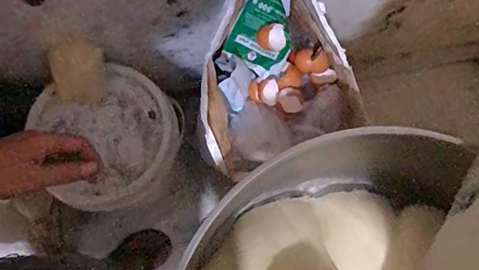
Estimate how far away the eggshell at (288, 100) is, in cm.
65.3
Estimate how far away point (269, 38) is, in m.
0.620
